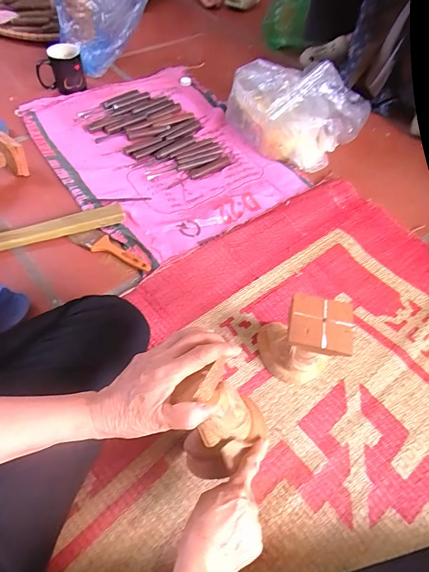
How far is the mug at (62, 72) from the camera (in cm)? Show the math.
Edges: (64, 43), (64, 94)
Actual span ≈ 13.7 cm
Span in pixels = 94 − 43 = 51 px
Focal length ≈ 360 px
Depth = focal length × actual span / span in pixels = 360 × 13.7 / 51 = 96.7 cm
